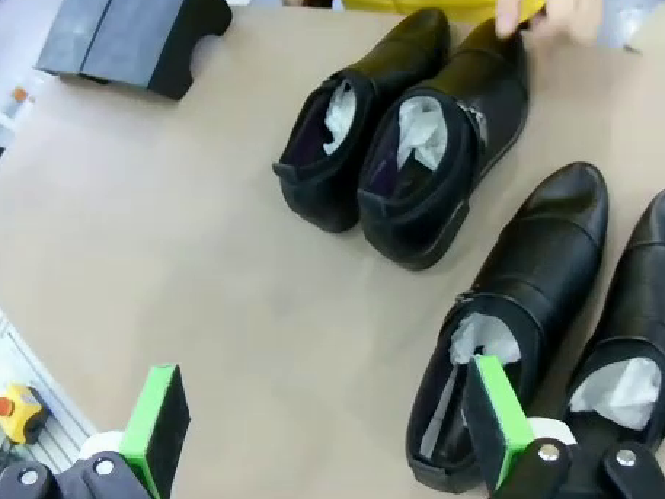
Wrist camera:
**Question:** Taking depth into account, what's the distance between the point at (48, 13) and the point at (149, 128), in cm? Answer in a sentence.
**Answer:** The segment joining the point at (48, 13) and the point at (149, 128) has a length of 366 cm.

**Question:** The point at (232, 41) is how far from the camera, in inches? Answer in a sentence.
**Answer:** From where the picture was taken, the point at (232, 41) is about 28 in away.

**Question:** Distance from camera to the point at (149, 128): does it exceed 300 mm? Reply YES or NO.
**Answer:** YES

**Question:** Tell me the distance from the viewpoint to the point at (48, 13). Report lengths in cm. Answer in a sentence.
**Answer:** Seen from the camera, the point at (48, 13) lies at a depth of 337 cm.

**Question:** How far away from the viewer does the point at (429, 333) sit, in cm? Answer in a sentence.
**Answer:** The point at (429, 333) appears at a camera distance of 43 cm.

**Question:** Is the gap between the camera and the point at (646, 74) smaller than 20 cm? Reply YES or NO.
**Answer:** NO

